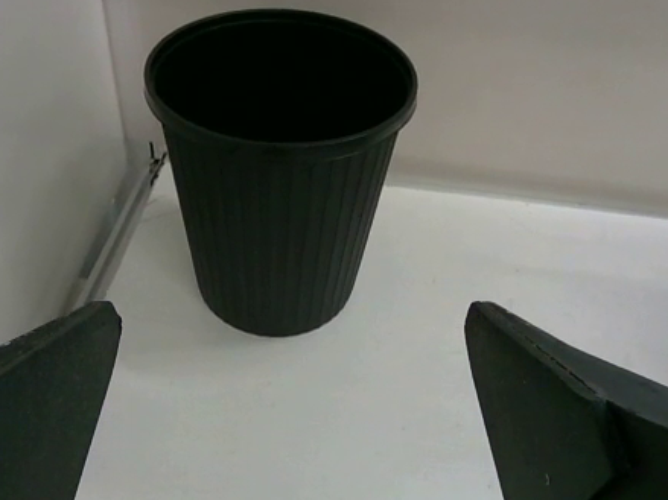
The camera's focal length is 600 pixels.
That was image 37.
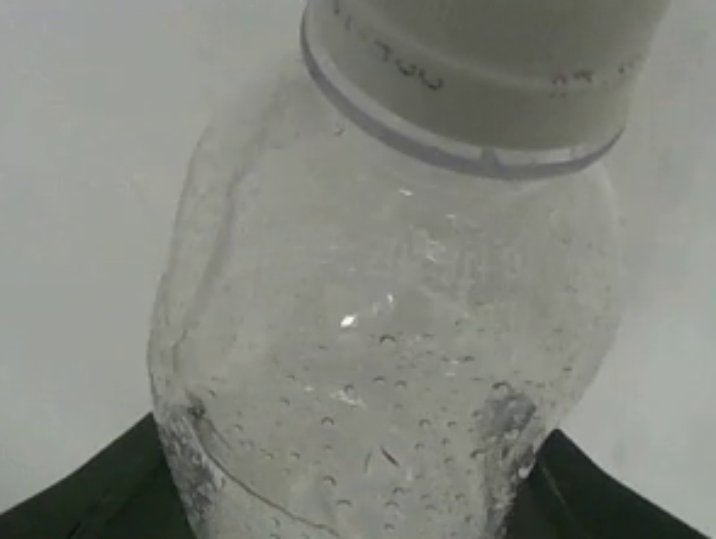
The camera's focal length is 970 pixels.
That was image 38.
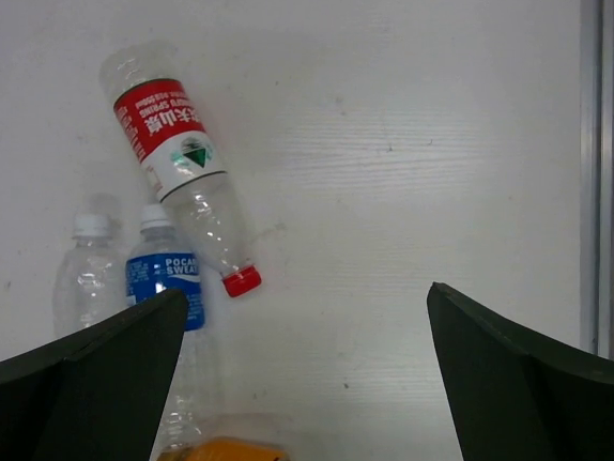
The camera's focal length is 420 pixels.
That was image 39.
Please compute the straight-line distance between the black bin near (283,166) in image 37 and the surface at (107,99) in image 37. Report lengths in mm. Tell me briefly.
Estimated: 454 millimeters.
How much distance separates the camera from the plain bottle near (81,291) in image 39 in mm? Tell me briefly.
Roughly 412 millimeters from the viewpoint.
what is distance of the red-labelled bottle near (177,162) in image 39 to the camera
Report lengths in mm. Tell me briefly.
Roughly 346 millimeters from the viewpoint.
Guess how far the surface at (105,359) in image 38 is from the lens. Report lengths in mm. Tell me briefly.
That's 402 millimeters.
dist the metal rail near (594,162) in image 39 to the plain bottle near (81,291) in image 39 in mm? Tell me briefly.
The distance is about 510 millimeters.
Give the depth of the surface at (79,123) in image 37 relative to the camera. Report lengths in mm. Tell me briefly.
Maybe 707 millimeters.
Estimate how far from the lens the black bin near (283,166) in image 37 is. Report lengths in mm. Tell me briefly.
It's roughly 451 millimeters from the lens.
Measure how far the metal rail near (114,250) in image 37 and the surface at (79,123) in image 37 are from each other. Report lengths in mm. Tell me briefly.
Around 160 millimeters.
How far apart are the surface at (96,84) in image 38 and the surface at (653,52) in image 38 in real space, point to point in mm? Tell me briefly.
About 204 millimeters apart.
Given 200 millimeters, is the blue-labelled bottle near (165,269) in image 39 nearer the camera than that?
no
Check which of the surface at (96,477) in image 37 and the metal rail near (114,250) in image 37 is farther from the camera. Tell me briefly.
The metal rail near (114,250) in image 37, it's more distant.
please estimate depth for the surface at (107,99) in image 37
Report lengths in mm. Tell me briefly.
About 791 millimeters from the camera.
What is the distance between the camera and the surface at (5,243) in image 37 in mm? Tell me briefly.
Somewhere near 565 millimeters.
